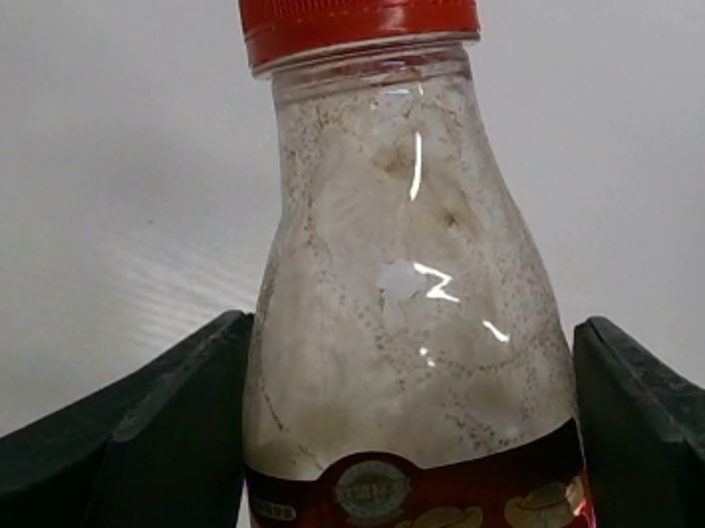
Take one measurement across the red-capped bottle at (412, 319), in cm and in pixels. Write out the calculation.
Actual span: about 5.2 cm
Edges: (253, 331), (556, 310)
Span in pixels = sqrt((556 - 253)^2 + (331 - 310)^2) = 304 px
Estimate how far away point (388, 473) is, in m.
0.117
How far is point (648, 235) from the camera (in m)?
0.411
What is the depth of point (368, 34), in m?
0.119
